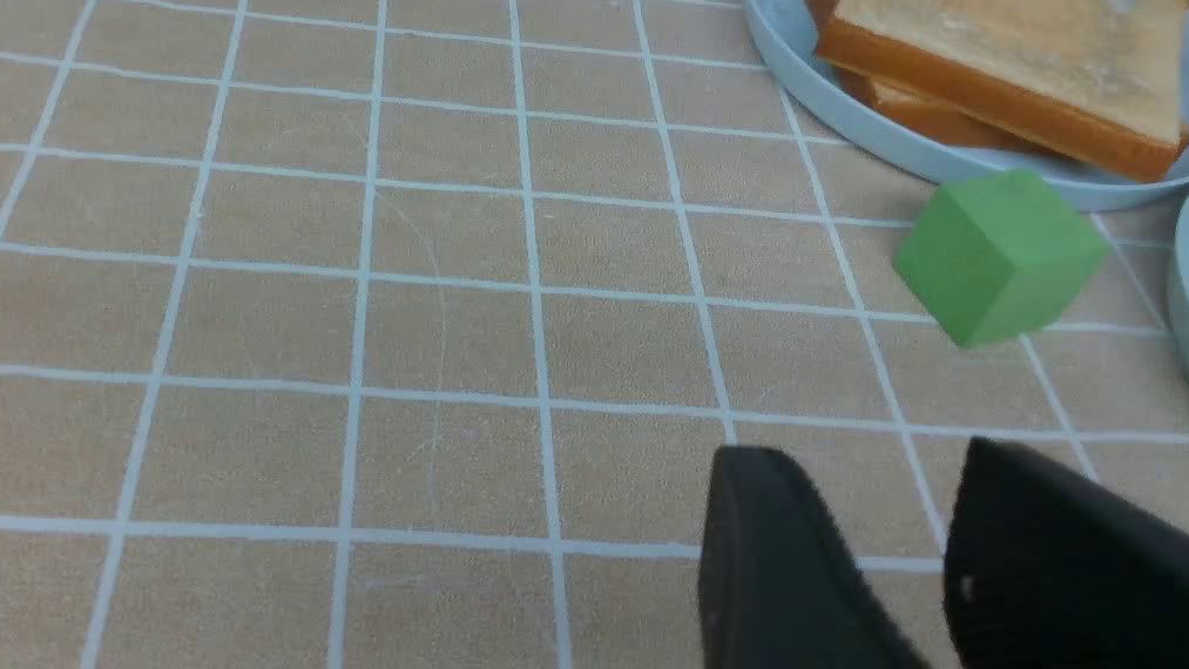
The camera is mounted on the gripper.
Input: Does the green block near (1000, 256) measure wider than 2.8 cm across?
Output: yes
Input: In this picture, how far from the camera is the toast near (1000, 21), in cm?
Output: about 36.2 cm
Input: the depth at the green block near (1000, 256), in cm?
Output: about 28.2 cm
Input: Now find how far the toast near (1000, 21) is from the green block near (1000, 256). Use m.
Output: about 0.120 m
